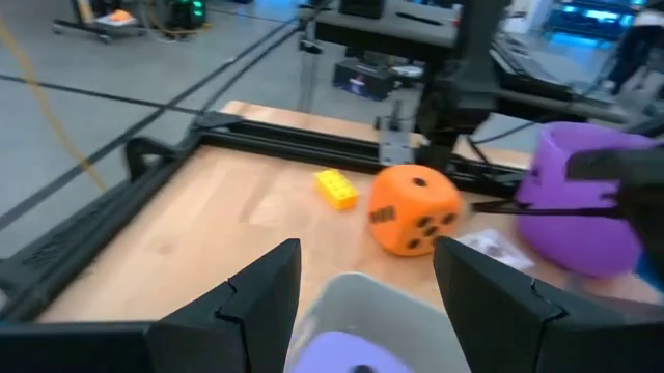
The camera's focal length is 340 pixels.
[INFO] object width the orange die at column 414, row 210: 0.11 metres.
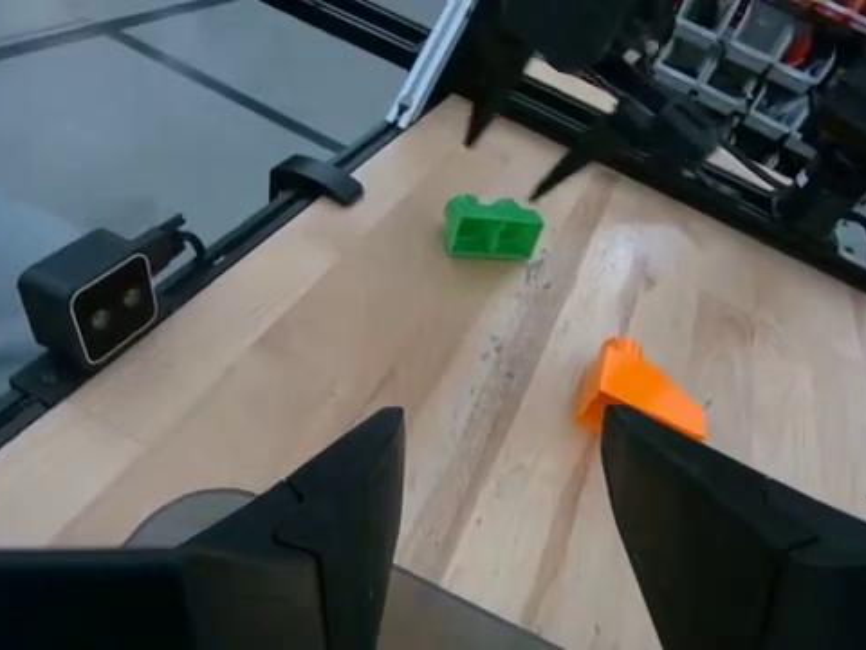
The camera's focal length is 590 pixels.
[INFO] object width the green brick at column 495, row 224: 0.04 metres.
